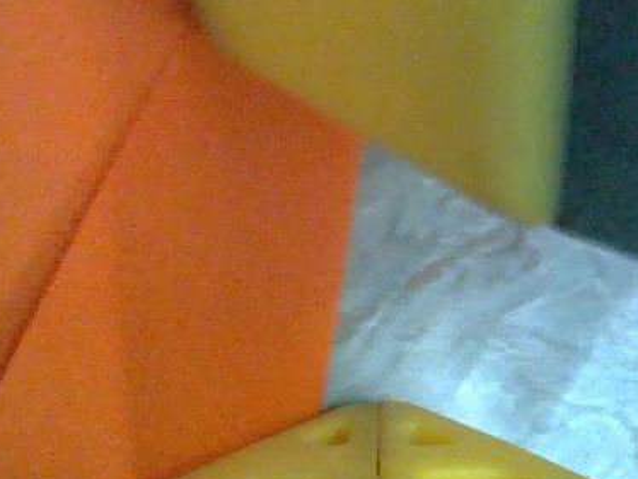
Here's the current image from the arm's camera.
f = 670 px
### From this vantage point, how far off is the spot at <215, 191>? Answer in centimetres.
7.3

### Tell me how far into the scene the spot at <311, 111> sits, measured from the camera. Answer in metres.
0.079

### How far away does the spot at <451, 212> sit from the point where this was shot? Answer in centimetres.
10.0

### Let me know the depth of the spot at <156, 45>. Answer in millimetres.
65

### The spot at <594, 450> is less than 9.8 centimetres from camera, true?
No

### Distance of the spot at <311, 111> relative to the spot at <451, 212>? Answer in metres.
0.031

